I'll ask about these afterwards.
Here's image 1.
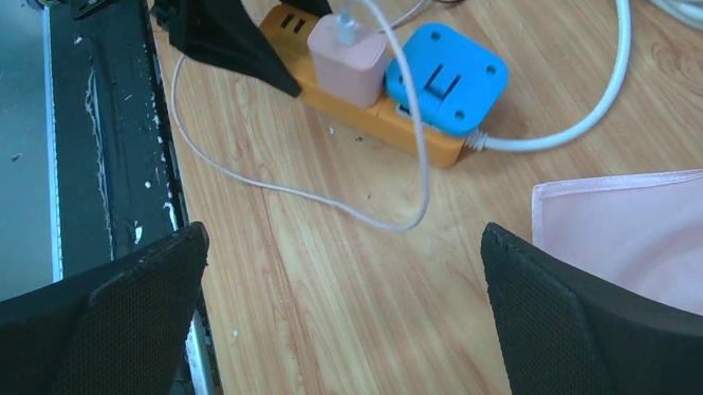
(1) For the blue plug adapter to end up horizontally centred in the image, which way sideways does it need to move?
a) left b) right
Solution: a
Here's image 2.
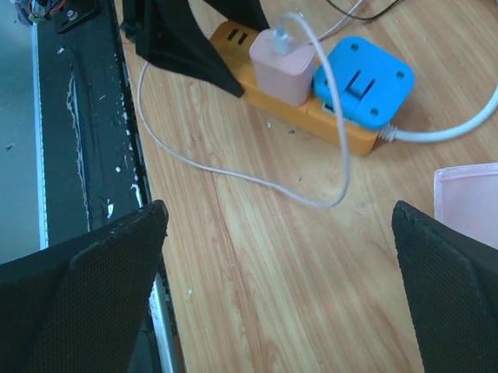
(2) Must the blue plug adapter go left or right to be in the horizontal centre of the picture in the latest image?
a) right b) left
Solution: b
